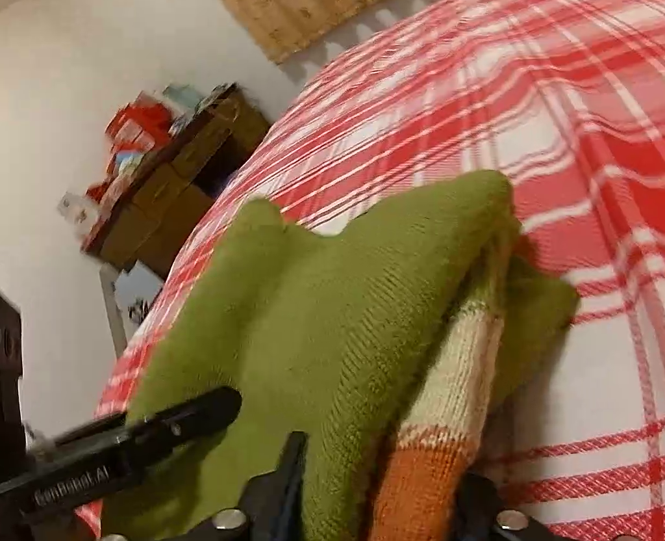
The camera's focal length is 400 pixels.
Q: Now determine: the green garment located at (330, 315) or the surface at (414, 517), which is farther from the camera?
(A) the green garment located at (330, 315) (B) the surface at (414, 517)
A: A
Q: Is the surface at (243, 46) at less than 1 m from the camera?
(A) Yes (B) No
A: B
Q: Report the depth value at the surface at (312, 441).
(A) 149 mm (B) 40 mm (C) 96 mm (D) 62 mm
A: C
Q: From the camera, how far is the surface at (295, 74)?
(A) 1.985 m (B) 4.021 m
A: A
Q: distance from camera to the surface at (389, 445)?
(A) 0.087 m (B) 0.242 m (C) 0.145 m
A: A
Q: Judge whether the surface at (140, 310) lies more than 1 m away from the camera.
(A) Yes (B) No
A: A
